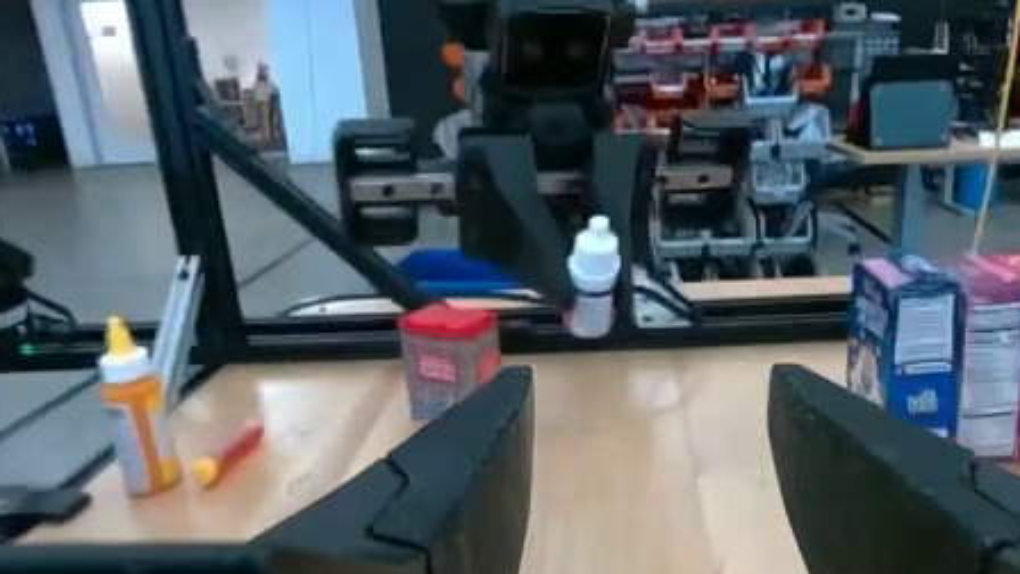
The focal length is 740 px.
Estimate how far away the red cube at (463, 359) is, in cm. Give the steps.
Actual size: about 7.2 cm
Edge pixels: (404, 365), (500, 356)
Size in pixels = sqrt((500 - 404)^2 + (365 - 356)^2) = 96 px
Distance = focal length * actual size / size in pixels = 740 * 7.2 / 96 = 55.5 cm
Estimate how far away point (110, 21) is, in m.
4.790
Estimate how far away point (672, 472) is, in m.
0.481
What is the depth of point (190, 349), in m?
0.687
